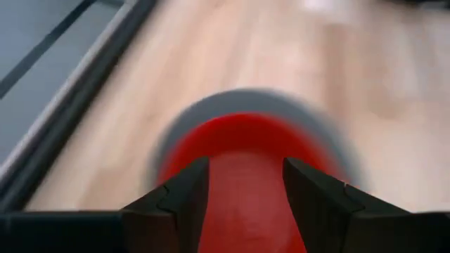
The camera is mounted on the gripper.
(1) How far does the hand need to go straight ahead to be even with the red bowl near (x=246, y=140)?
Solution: 0.069 m
